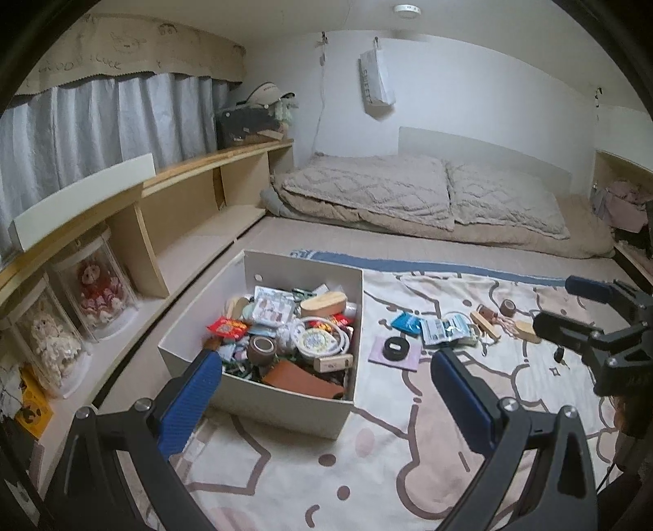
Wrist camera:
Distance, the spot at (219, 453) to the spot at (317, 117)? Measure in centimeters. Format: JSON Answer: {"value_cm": 138.3}
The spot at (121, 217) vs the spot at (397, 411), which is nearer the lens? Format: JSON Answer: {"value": "spot at (397, 411)"}
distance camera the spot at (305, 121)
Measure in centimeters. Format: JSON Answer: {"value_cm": 113.9}
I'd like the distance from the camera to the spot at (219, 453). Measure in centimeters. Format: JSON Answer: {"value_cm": 26.0}
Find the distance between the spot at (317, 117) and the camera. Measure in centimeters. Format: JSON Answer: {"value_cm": 111.4}
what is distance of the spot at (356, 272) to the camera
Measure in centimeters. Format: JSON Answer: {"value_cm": 50.3}
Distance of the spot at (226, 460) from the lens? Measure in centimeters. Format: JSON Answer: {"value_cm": 25.2}
